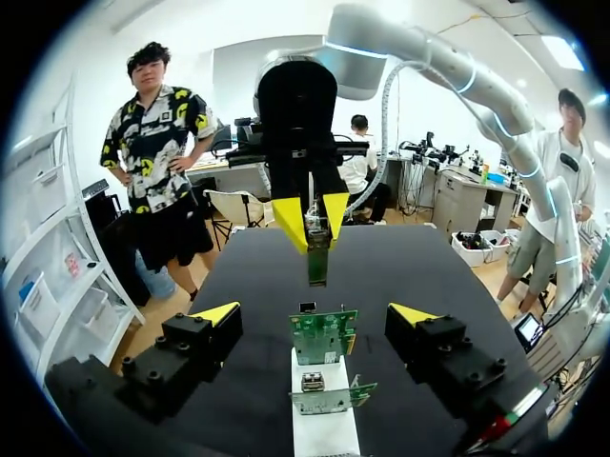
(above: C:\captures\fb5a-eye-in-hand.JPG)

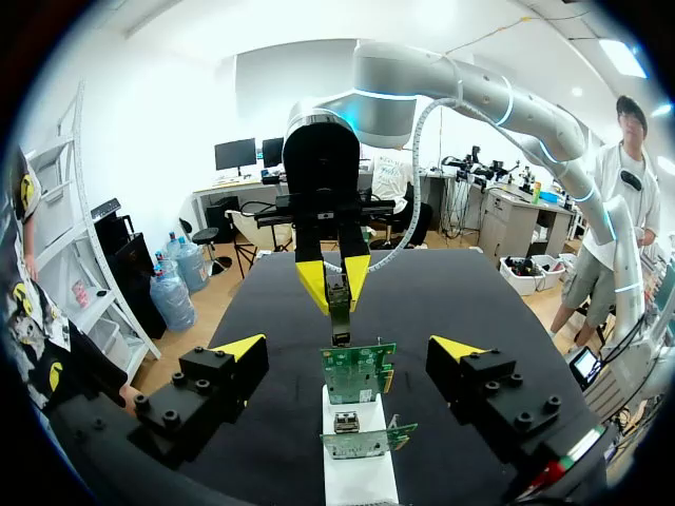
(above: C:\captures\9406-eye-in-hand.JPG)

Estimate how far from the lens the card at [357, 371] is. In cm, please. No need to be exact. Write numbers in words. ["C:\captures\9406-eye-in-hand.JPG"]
nineteen centimetres
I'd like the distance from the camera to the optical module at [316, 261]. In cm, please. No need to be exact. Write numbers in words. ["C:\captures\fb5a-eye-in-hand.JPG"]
fifteen centimetres
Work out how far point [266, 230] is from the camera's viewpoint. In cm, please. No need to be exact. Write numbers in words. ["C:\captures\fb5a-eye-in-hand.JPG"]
sixty-three centimetres
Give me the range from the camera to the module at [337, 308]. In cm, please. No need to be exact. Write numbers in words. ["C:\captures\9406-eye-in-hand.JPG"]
seventeen centimetres
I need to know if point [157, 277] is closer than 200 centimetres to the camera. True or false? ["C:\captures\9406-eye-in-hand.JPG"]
true
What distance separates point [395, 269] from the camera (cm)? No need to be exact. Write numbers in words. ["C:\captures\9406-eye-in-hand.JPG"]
fifty-five centimetres
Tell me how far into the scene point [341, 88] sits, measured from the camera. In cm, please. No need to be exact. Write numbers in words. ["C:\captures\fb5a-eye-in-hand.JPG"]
twenty-four centimetres
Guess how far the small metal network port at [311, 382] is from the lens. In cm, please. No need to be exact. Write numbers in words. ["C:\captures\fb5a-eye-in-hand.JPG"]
eleven centimetres
